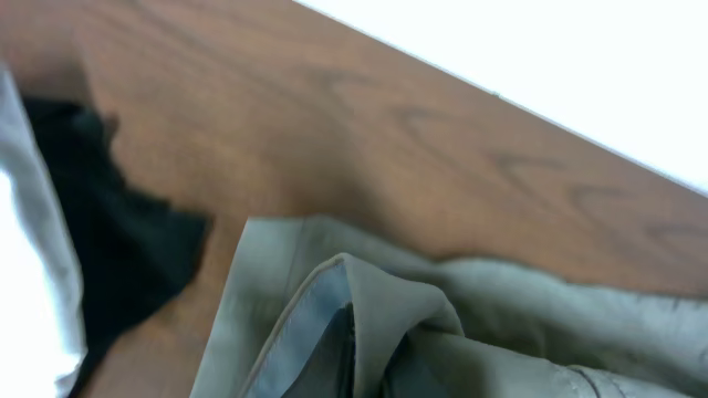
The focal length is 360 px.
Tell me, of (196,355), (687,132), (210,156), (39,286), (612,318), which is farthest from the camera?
(687,132)

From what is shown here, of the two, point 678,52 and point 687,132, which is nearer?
point 678,52

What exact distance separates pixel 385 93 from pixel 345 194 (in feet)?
0.423

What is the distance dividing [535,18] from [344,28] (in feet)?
0.624

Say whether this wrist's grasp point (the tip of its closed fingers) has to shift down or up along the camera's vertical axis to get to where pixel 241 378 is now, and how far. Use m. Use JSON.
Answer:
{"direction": "down", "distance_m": 0.069}

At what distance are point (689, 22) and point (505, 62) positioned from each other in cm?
14.8

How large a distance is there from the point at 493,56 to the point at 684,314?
1.028ft

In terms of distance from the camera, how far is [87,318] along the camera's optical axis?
0.171 metres

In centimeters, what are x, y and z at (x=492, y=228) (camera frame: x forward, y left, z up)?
(32.1, -12.1, -2.6)

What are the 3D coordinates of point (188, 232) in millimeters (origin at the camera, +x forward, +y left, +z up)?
(208, 98, -19)

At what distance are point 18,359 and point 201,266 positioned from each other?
0.122 metres

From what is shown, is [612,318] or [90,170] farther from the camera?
[612,318]

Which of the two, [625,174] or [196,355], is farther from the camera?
[625,174]

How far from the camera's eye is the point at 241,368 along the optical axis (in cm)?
20.7

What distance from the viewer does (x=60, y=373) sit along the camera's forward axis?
11.3 cm

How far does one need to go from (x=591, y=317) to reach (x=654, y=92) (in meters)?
0.240

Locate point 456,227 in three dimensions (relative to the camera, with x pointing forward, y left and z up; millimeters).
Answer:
(309, -85, -24)

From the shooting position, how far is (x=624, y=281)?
341mm

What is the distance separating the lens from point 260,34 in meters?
0.344

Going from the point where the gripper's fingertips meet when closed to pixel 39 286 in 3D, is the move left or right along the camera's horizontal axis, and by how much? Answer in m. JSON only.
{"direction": "left", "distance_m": 0.106}

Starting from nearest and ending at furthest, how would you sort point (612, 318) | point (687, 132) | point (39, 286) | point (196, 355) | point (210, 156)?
1. point (39, 286)
2. point (196, 355)
3. point (210, 156)
4. point (612, 318)
5. point (687, 132)

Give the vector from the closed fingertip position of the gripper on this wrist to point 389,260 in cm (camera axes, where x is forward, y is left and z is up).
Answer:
(17.5, -2.6, -1.2)

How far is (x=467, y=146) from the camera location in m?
0.360

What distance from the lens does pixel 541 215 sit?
1.141 feet

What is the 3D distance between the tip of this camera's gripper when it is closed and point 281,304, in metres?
0.144

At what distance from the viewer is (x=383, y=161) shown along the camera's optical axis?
1.041 ft

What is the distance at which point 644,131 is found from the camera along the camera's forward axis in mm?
399
